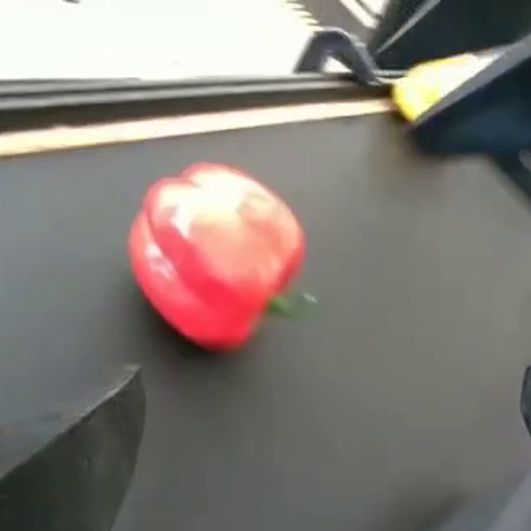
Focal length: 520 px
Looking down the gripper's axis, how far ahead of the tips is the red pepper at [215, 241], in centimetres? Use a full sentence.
The fingertips would come level with the red pepper at [215, 241] after a forward move of 13.5cm.

